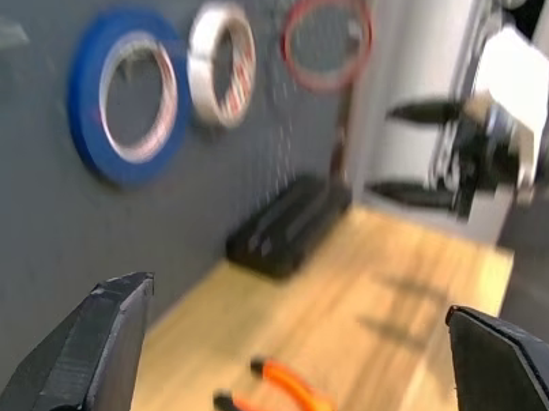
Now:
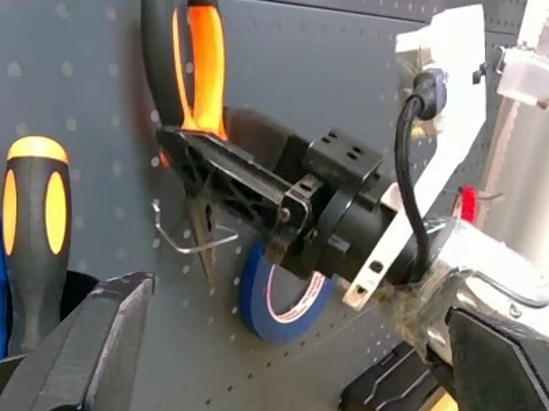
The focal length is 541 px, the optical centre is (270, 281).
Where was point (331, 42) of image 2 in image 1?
out of view
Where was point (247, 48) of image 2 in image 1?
out of view
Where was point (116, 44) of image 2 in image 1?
out of view
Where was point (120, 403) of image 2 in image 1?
on the gripper
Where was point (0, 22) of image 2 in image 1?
out of view
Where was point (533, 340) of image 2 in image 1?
on the gripper
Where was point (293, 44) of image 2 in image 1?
out of view
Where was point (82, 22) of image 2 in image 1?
out of view
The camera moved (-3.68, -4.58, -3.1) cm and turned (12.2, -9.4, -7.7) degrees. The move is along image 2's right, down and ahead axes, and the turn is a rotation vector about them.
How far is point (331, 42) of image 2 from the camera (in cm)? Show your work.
Same point in image 1: out of view, so can't triangulate
Depth by eye: about 40.3 cm
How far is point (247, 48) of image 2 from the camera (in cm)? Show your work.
Same point in image 1: out of view, so can't triangulate
Depth by eye: about 33.5 cm
